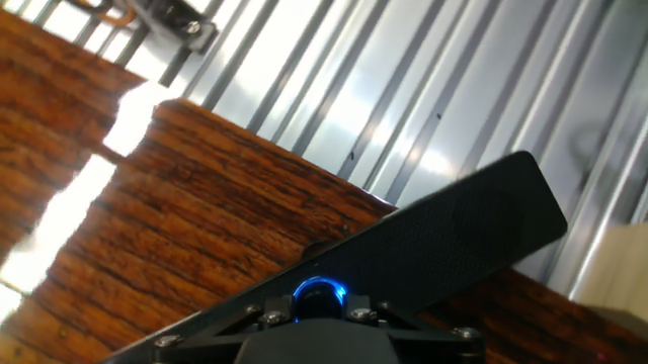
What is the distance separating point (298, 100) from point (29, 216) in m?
0.220

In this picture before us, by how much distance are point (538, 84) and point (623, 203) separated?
0.109m

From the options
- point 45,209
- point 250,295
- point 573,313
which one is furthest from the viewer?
point 45,209

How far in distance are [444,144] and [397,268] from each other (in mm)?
123

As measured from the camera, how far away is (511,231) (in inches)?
10.87

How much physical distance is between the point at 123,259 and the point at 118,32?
0.600 feet

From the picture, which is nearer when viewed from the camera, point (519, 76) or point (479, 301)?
point (479, 301)

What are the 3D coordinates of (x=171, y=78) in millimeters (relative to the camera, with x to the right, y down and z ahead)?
(-124, -80, 367)

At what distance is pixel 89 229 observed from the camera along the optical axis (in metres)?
0.342

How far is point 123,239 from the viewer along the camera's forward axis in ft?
1.115

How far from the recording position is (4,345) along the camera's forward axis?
32.6cm

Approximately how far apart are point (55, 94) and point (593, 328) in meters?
0.438

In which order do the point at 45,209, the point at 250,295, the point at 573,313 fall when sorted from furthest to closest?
the point at 45,209
the point at 573,313
the point at 250,295

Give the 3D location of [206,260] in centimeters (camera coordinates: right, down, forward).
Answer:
(-8.9, 6.1, 33.6)

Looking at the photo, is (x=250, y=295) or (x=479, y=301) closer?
(x=250, y=295)

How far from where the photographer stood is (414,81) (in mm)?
362

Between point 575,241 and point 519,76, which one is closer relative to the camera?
point 575,241

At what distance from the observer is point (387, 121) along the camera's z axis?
1.170 feet

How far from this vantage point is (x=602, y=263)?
0.320 m

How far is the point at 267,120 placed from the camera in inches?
14.11

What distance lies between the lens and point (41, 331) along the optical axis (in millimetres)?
328

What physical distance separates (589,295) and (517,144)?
0.386 ft

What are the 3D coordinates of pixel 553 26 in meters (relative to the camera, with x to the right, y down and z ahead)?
(0.181, -0.121, 0.368)
